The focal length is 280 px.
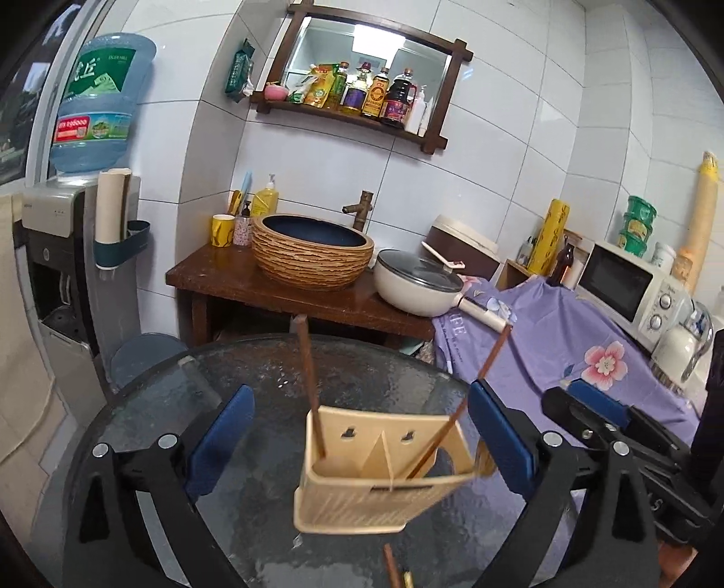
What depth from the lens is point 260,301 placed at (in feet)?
2.29

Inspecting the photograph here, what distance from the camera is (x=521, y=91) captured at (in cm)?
83.1

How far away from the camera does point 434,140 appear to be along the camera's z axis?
0.90 meters

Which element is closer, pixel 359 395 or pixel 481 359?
pixel 359 395

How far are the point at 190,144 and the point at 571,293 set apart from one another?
53.57 inches

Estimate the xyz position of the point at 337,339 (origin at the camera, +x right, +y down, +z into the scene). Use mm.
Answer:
(-53, 78, 612)

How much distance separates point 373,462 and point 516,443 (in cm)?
20.2

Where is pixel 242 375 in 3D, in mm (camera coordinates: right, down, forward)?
(-199, 119, 424)

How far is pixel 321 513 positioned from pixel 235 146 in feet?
3.70

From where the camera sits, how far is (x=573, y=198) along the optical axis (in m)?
0.99

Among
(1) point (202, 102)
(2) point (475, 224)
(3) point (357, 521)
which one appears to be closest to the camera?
(3) point (357, 521)

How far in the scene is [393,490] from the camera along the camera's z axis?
0.582 ft

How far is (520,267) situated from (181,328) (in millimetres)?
1402

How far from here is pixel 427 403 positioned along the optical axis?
492 millimetres

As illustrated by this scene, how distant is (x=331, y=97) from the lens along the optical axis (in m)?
0.79

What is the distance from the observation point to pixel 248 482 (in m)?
0.27

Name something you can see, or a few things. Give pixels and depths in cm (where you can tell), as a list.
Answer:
- cream lidded pan (416, 280): 73.5 cm
- water dispenser (64, 253)
- cream two-compartment utensil holder (385, 480)
- microwave (634, 289)
- purple flowered cloth (566, 344): 74.2 cm
- wooden washstand (254, 280): 74.1 cm

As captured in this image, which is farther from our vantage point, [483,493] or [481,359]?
[481,359]
